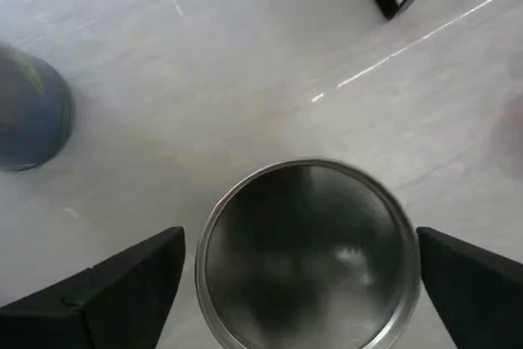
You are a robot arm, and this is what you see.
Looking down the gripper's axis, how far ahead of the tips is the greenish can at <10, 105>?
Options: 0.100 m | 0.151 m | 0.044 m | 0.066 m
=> 0.044 m
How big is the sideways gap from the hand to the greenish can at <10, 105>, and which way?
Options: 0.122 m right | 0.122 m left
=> 0.122 m left
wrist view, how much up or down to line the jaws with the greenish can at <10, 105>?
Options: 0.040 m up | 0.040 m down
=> 0.040 m up
